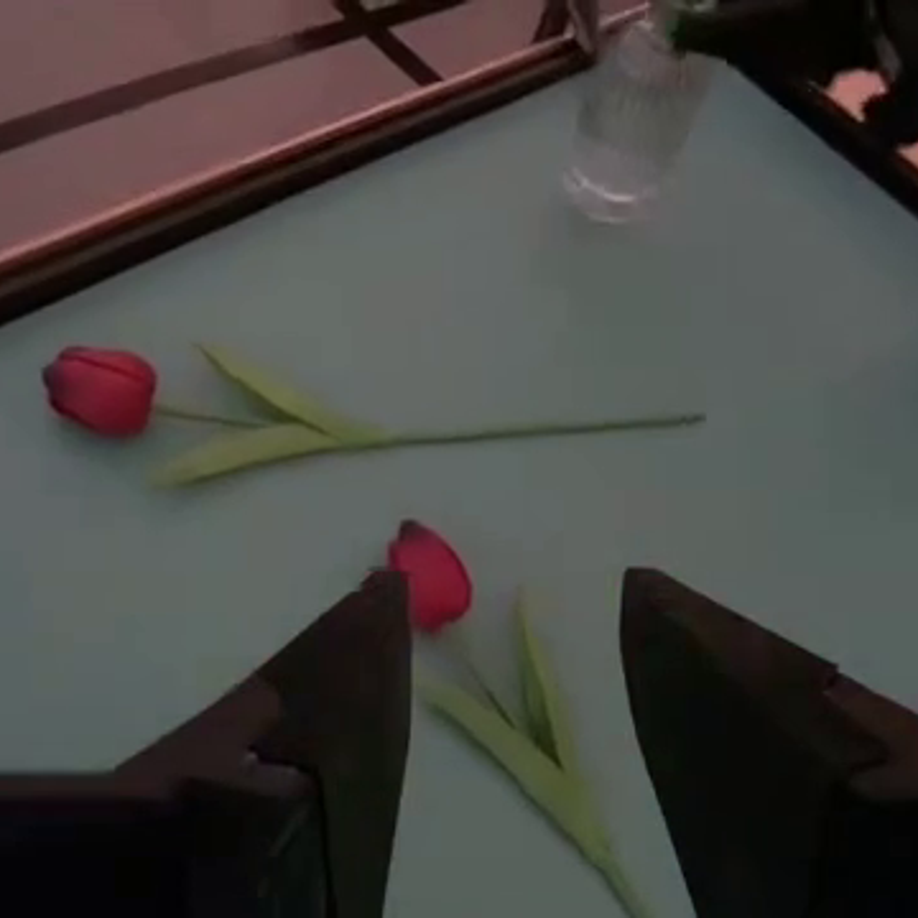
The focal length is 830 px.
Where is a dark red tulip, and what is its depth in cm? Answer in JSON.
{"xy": [429, 575], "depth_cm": 35.7}
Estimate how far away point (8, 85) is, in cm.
162.2
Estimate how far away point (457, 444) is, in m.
0.419
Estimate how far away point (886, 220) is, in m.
0.594
